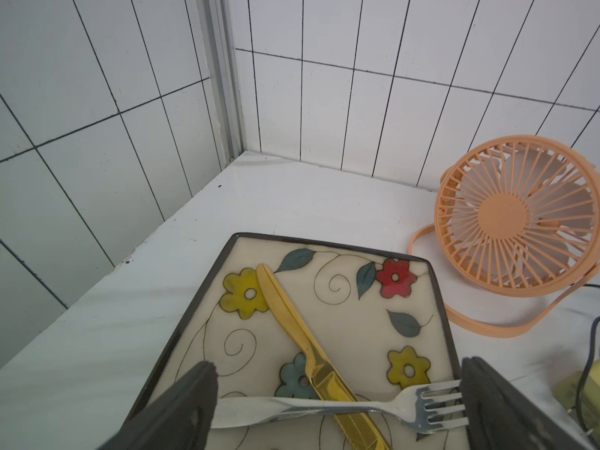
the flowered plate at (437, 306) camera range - 22.3 cm
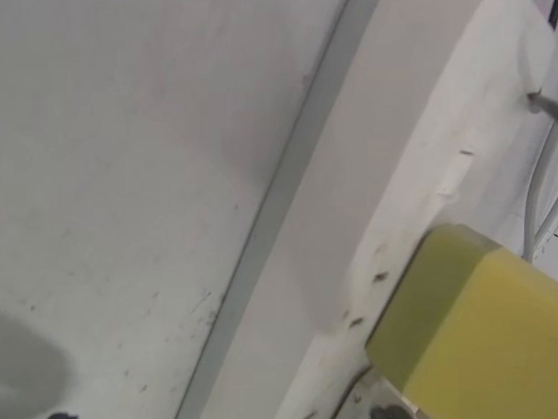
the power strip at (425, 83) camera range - 9.8 cm
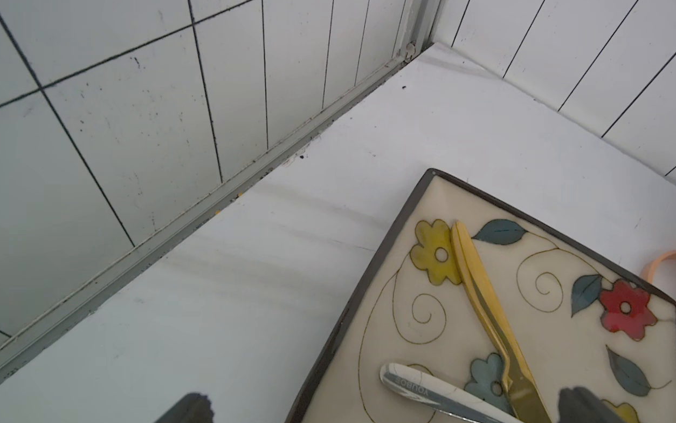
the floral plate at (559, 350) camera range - 22.5 cm
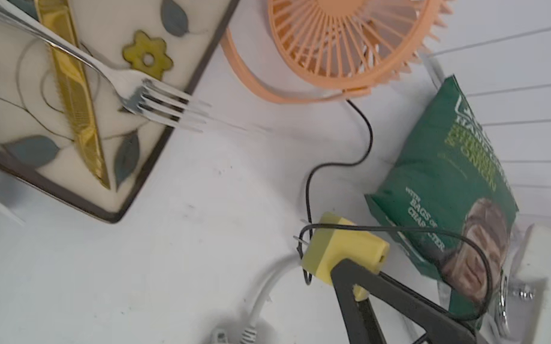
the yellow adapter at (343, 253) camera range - 25.6 cm
